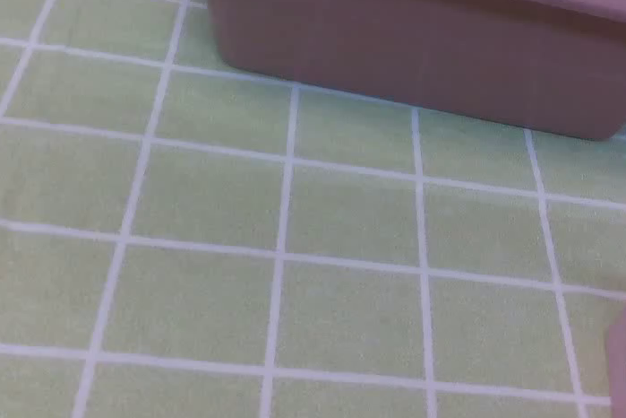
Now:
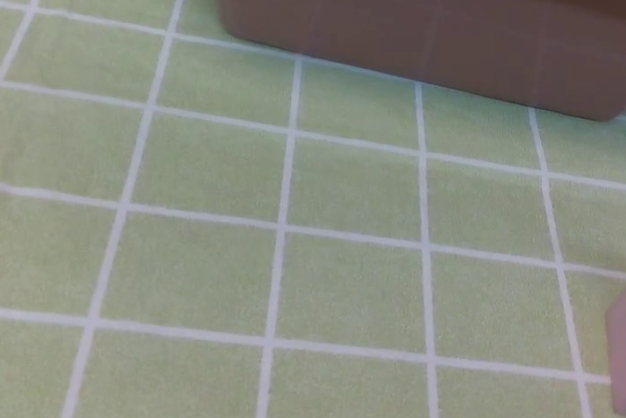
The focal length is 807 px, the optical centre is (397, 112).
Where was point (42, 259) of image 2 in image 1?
[43, 294]
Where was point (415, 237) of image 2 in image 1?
[414, 262]
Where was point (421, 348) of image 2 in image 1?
[420, 374]
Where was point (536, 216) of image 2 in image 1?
[534, 238]
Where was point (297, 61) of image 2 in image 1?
[294, 89]
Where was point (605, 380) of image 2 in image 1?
[605, 402]
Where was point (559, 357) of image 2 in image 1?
[558, 379]
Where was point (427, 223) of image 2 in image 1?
[425, 248]
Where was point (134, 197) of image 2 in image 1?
[133, 230]
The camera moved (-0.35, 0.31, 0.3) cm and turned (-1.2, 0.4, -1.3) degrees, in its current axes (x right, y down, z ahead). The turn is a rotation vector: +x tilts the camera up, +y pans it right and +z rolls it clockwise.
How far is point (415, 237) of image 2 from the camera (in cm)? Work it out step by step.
Same point in image 1: (414, 262)
Lens distortion: small
Corrected for the turn = (414, 262) rotated by (1.2, -0.4, 1.3) degrees = (405, 245)
Shift in x = 405 - 415 = -10 px
Pixels from centre = 405 - 397 = 8 px
Depth = (focal length * move right - pixels from centre * move ahead) / shift = (807 * (-0.35) - 8 * 0.3) / (-10) = (-282.45 - 2.4) / (-10) = -284.85 / (-10) = 28.5 cm
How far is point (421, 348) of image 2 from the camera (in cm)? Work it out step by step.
Same point in image 1: (420, 374)
Lens distortion: small
Corrected for the turn = (420, 374) rotated by (1.2, -0.4, 1.3) degrees = (409, 356)
Shift in x = 409 - 421 = -12 px
Pixels from centre = 409 - 397 = 12 px
Depth = (focal length * move right - pixels from centre * move ahead) / shift = (807 * (-0.35) - 12 * 0.3) / (-12) = (-282.45 - 3.6) / (-12) = -286.05 / (-12) = 23.8 cm
